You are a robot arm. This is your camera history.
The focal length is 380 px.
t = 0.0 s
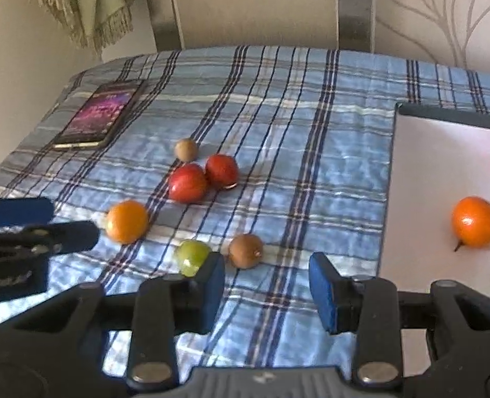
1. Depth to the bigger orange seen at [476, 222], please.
23.0 cm.
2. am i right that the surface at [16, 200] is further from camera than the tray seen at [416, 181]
No.
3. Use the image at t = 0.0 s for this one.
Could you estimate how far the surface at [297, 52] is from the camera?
48.8 cm.
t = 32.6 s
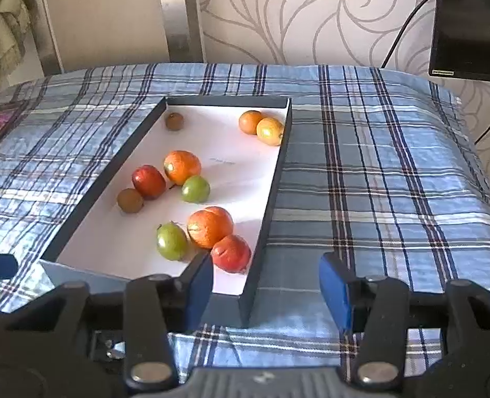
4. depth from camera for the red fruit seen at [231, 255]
30.1 cm.
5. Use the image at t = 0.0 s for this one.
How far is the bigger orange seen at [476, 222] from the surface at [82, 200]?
33.7 cm.
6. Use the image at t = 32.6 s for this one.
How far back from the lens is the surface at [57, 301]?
7.9 cm.
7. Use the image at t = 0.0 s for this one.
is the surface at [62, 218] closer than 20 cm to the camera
No.
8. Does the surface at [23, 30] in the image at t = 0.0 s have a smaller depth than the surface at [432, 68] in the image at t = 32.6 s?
Yes.
